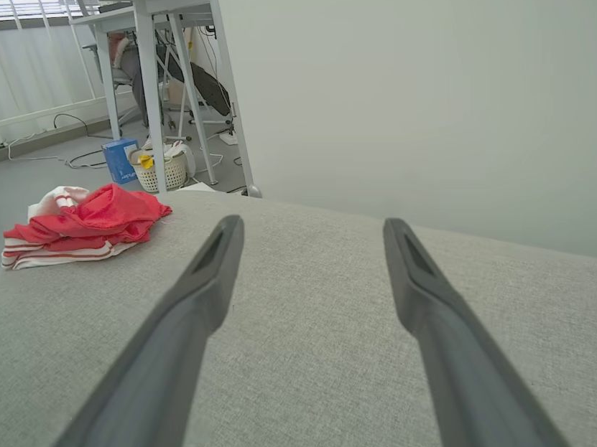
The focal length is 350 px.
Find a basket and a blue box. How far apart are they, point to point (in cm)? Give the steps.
Basket: pixel (175, 164), depth ≈ 145.9 cm
Blue box: pixel (118, 148), depth ≈ 157.6 cm
Gap in the image plane ≈ 31.3 cm
Depth gap = 157.6 − 145.9 = 11.7 cm
Straight-line distance = √(gap in the image plane² + depth gap²) = √(31.3² + 11.7²) = 33.4 cm
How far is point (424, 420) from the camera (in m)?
0.203
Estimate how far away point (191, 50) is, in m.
2.297
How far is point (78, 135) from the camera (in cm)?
257.7
